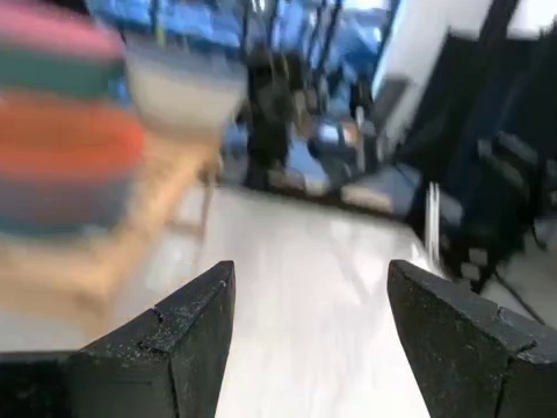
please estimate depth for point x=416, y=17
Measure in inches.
Approx. 148.8 in.

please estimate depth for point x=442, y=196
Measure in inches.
Approx. 33.5 in.

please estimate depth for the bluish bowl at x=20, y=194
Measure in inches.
Approx. 8.0 in.

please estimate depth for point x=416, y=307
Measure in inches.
Approx. 3.5 in.

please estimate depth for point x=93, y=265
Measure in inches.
Approx. 8.5 in.

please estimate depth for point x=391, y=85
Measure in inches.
Approx. 109.9 in.

